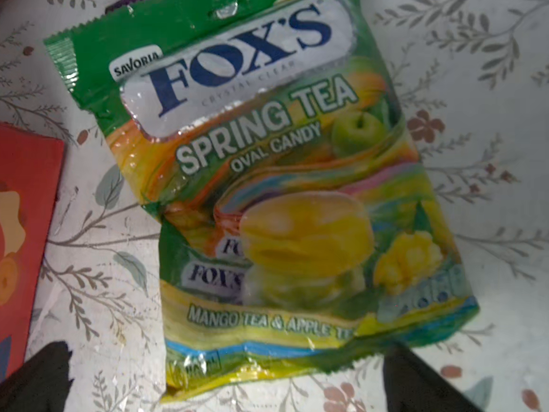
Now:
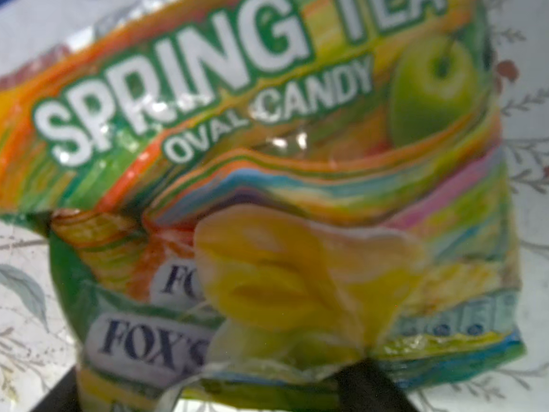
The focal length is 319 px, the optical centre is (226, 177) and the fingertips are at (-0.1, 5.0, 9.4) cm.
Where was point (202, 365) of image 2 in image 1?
[240, 284]
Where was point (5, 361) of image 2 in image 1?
[119, 316]
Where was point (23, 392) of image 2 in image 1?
[129, 338]
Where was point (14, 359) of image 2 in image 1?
[125, 315]
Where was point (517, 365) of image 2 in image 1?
[470, 326]
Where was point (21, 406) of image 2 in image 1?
[127, 348]
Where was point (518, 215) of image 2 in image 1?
[451, 216]
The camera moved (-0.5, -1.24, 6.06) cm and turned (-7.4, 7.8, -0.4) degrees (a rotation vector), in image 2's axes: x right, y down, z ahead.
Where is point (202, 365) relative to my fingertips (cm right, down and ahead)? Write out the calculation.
In image 1: (240, 284)
Lens distortion: small
With the camera's turn undone = (240, 284) rotated by (7.4, -7.8, 0.4) degrees = (196, 240)
Shift in y = 240 - 365 = -125 px
Pixels from centre = 240 - 177 = 63 px
Depth = (focal length * move down - pixels from centre * move ahead) / shift = (319 * (-1.24) - 63 * 6.06) / (-125) = (-395.56 - 381.78) / (-125) = -777.34 / (-125) = 6.2 cm
Right of the camera: about -0.5 cm
Down from the camera: about 3.4 cm
From the fingertips = (right, down, depth) - fingertips = (-0.5, 3.4, 6.2) - (-0.1, 5.0, 9.4) = (-0.4, -1.6, -3.2) cm
If I closed now, would that point be between the fingertips? no
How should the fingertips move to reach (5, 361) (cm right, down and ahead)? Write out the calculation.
In image 1: (119, 316)
Lens distortion: small
With the camera's turn undone = (119, 316) rotated by (7.4, -7.8, 0.4) degrees = (74, 275)
Shift in y = 275 - 361 = -86 px
Pixels from centre = 275 - 177 = 98 px
Depth = (focal length * move down - pixels from centre * move ahead) / shift = (319 * (-1.24) - 98 * 6.06) / (-86) = (-395.56 - 593.88) / (-86) = -989.44 / (-86) = 11.5 cm
Right of the camera: about -8.0 cm
Down from the camera: about 6.2 cm
From the fingertips = (right, down, depth) - fingertips = (-8.0, 6.2, 11.5) - (-0.1, 5.0, 9.4) = (-7.9, 1.2, 2.1) cm
If I closed now, would that point be between the fingertips? no
